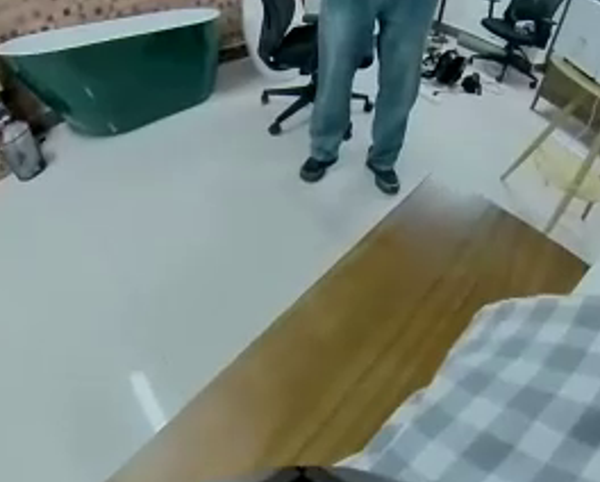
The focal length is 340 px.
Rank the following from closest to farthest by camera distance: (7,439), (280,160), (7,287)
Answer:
1. (7,439)
2. (7,287)
3. (280,160)

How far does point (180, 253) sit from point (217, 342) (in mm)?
453

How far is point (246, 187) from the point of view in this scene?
167.3 centimetres

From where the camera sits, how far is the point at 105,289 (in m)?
1.254

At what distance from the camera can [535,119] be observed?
7.854 feet

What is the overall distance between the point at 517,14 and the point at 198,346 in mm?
4026

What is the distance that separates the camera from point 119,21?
6.624 feet

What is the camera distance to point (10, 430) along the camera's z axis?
2.810ft

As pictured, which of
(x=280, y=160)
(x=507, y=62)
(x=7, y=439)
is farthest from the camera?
(x=507, y=62)

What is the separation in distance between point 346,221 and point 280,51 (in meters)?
1.077

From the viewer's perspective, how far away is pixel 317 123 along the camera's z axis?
157.4cm

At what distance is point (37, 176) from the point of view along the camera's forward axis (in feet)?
5.907

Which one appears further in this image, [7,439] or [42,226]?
[42,226]

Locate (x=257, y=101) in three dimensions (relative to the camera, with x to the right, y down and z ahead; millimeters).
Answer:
(-281, -951, 2306)

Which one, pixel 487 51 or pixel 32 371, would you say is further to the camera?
pixel 487 51

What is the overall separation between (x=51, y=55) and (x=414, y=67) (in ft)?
5.775

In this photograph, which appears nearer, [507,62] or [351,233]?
[351,233]

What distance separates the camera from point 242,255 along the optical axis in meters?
1.371

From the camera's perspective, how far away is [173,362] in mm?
1054

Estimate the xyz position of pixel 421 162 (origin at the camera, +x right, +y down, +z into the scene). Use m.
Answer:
(0.659, -0.442, 1.847)

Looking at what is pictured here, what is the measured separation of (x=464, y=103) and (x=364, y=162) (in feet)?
4.046

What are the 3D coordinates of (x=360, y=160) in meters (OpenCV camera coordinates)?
(0.319, -0.436, 1.844)

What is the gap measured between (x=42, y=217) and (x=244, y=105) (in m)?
1.394
